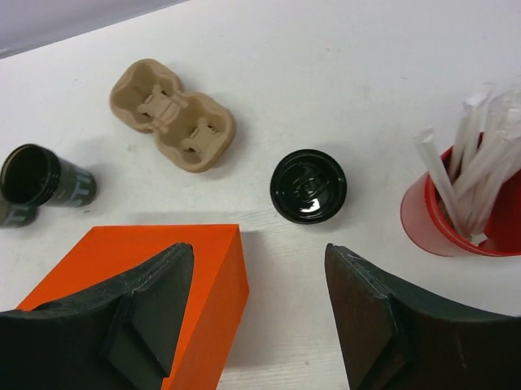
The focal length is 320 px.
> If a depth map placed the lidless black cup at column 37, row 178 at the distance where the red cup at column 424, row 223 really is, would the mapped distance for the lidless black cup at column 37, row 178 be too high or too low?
too low
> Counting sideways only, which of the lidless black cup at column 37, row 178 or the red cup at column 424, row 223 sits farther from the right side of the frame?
the lidless black cup
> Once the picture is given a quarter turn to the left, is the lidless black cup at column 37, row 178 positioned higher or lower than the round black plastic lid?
lower
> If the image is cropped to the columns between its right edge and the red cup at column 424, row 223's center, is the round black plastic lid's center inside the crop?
no
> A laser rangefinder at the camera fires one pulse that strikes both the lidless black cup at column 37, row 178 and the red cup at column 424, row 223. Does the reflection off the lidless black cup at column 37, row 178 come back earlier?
no
